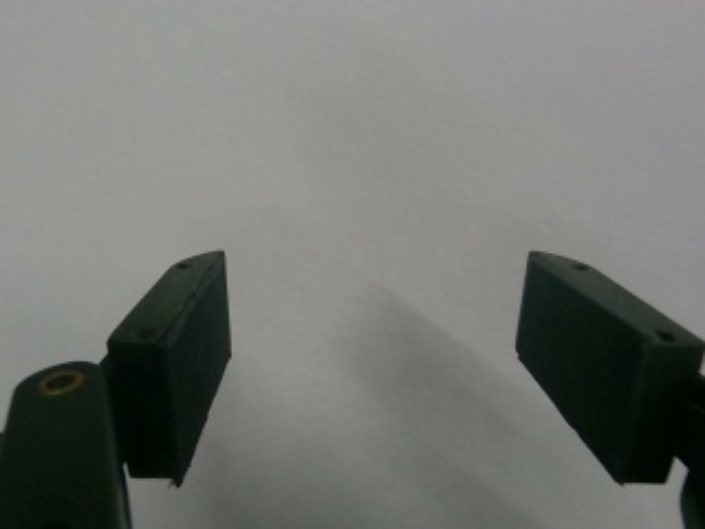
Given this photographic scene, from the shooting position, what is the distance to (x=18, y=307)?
140 mm

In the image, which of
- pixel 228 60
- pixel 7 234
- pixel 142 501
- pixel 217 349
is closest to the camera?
pixel 217 349

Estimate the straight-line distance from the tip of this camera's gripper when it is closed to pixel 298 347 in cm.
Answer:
3.6

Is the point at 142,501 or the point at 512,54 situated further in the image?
the point at 512,54

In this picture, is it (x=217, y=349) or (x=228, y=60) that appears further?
(x=228, y=60)

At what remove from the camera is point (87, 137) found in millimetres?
161

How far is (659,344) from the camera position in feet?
0.22

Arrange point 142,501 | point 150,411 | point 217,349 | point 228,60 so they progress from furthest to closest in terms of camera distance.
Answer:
point 228,60
point 142,501
point 217,349
point 150,411

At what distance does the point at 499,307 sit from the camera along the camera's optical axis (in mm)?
142

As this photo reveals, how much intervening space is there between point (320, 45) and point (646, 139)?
0.380 feet

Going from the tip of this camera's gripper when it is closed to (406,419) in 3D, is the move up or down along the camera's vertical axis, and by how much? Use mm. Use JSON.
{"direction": "down", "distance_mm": 36}

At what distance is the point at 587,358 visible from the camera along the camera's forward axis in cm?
8.1

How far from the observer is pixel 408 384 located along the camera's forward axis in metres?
0.13

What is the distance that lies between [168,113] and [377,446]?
5.07 inches

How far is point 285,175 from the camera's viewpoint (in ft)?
0.51

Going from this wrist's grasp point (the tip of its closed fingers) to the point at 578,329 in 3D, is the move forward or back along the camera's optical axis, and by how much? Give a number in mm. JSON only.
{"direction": "back", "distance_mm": 30}

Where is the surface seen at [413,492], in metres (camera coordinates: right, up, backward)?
(0.016, -0.059, -0.125)

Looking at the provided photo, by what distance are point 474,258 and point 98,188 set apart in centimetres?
12.4

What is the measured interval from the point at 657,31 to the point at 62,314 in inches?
8.80

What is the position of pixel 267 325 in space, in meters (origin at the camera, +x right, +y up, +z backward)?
(-0.025, -0.018, -0.140)

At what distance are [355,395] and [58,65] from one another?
16.0cm

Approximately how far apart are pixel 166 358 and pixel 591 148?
5.89 inches

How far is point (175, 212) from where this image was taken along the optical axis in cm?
15.2

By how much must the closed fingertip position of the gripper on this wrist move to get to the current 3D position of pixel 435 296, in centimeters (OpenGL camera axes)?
(2.1, -0.3, -3.0)

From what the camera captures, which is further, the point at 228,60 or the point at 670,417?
the point at 228,60

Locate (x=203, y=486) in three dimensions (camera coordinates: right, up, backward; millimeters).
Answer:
(-39, -59, -125)

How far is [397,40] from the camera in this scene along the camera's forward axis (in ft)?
0.57
